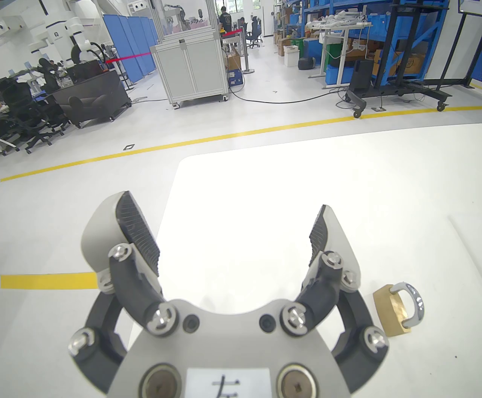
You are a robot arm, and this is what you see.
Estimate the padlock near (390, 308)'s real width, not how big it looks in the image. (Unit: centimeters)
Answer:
Approx. 4.7 cm
